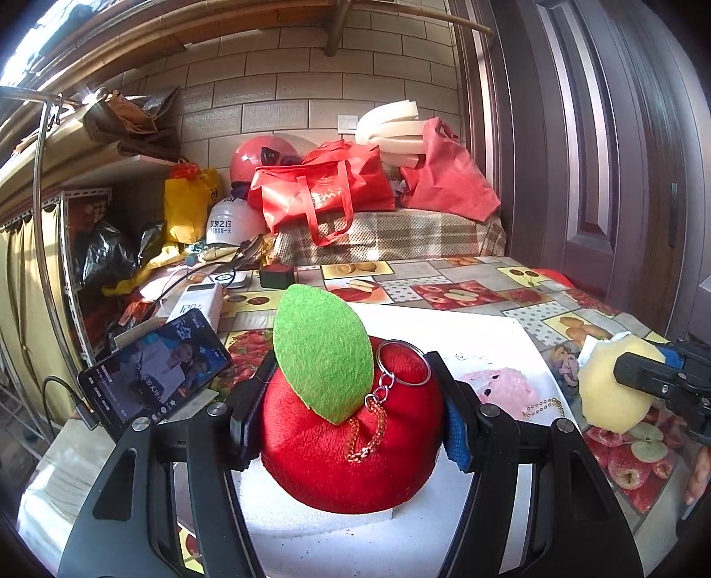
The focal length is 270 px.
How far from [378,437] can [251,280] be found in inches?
21.46

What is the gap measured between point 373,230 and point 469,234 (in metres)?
0.305

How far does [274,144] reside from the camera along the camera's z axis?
0.783m

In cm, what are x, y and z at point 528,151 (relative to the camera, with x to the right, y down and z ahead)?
(62.9, -49.7, 73.1)

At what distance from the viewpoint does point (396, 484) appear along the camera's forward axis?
0.067 m

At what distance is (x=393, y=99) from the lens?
95.8 centimetres

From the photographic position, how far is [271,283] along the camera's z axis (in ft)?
1.762

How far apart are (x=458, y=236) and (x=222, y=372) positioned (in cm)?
74.6

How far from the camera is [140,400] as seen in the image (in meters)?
0.168

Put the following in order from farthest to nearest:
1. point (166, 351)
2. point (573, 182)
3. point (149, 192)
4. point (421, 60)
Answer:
point (421, 60)
point (149, 192)
point (573, 182)
point (166, 351)

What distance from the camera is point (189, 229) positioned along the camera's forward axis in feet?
2.527

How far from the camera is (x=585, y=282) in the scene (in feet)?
2.170

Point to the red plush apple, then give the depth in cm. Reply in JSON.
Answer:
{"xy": [351, 449], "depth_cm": 7.1}

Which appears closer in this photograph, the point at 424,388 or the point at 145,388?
the point at 424,388

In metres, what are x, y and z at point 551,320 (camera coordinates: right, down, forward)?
(0.340, 0.049, 0.373)

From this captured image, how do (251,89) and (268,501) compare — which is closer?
(268,501)

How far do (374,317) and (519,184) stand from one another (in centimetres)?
80.2

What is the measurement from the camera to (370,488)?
0.215 ft

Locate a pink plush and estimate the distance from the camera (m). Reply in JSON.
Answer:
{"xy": [502, 385], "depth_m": 0.167}
